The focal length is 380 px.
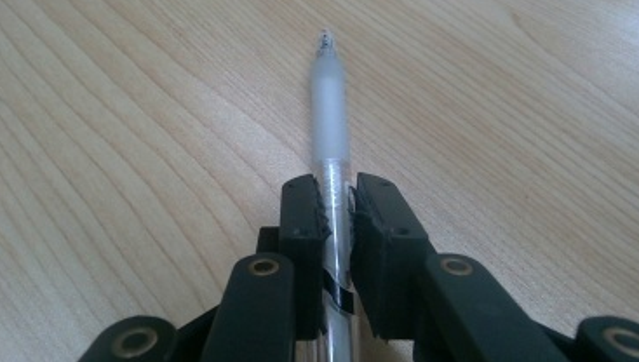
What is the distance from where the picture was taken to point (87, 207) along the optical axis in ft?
0.389

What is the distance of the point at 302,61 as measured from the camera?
139mm

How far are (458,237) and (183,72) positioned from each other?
11.1cm

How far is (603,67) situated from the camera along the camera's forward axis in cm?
13.5

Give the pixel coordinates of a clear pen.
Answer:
(329, 113)

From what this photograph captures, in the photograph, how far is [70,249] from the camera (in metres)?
0.113

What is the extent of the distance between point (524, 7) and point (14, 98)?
0.196 meters

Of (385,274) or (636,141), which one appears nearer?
(385,274)

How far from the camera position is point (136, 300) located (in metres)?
0.107

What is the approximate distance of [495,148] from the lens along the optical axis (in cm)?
12.4

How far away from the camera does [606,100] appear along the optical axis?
0.425 feet

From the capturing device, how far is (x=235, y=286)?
6.2 cm

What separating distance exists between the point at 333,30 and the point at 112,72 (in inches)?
3.37

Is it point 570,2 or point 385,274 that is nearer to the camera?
point 385,274

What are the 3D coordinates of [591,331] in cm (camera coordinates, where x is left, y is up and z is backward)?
(-3.9, -2.2, -5.6)

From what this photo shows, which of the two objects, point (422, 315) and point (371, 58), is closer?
point (422, 315)

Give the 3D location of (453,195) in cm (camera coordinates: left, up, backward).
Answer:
(-4.1, -0.5, -11.8)

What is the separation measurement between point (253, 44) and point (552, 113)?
10.8 centimetres
